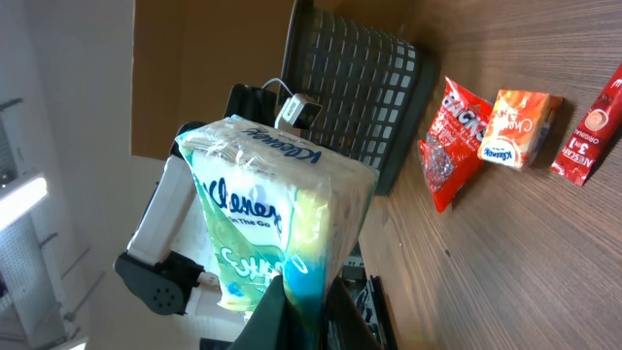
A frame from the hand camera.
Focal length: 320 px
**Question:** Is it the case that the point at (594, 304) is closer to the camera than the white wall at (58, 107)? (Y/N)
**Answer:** Y.

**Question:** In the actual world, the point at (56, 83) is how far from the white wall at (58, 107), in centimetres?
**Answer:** They're about 18 centimetres apart.

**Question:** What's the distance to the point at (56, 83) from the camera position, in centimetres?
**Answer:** Approximately 228 centimetres.

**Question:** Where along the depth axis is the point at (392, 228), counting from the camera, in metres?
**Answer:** About 0.66 metres.

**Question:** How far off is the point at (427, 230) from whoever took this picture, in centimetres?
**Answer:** 51 centimetres, roughly.

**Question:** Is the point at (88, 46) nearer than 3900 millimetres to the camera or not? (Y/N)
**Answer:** Y.

